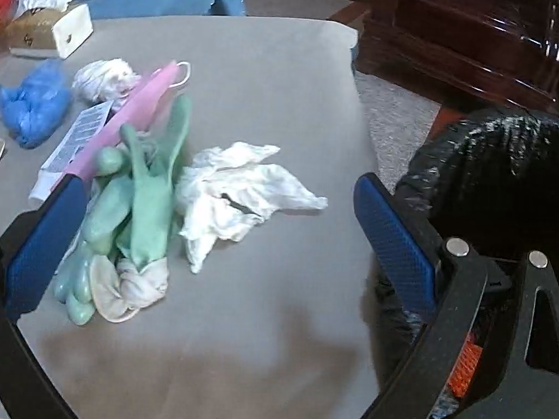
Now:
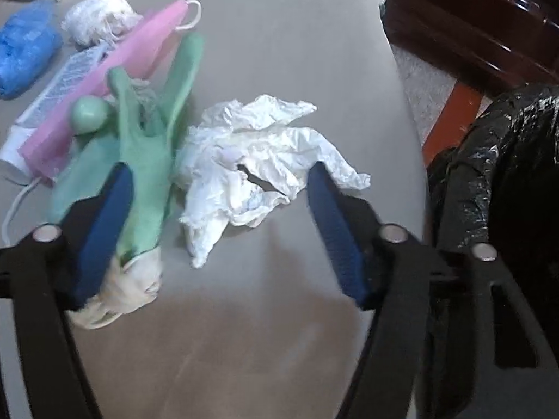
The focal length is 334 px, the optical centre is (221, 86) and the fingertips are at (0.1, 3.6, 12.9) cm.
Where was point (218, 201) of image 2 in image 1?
[208, 221]
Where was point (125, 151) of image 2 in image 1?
[138, 187]
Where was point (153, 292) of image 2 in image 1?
[162, 290]
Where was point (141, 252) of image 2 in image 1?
[153, 260]
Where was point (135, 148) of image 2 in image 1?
[145, 185]
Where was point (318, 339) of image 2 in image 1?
[289, 327]
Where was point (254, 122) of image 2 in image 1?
[232, 162]
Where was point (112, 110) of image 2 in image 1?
[126, 157]
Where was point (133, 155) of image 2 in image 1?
[144, 190]
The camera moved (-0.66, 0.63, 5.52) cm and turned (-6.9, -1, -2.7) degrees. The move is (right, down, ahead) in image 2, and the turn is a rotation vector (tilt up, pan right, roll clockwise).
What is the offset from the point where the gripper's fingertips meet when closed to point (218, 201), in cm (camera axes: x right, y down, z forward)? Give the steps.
Match in image 1: (208, 221)
Lens distortion: too large to triangulate
Estimated depth ≈ 13.3 cm
Right of the camera ≈ -0.1 cm
Down from the camera ≈ 4.8 cm
From the fingertips = (right, down, depth) - fingertips = (-0.1, 4.8, 13.3) - (0.1, 3.6, 12.9) = (-0.2, 1.2, 0.4) cm
Is that point where the fingertips would close? maybe
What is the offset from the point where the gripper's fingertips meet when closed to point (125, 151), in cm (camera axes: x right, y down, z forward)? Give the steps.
Match in image 1: (138, 187)
Lens distortion: too large to triangulate
Estimated depth ≈ 13.6 cm
Right of the camera ≈ -4.1 cm
Down from the camera ≈ 2.8 cm
From the fingertips = (right, down, depth) - fingertips = (-4.1, 2.8, 13.6) - (0.1, 3.6, 12.9) = (-4.2, -0.8, 0.7) cm
Is that point where the fingertips would close? maybe
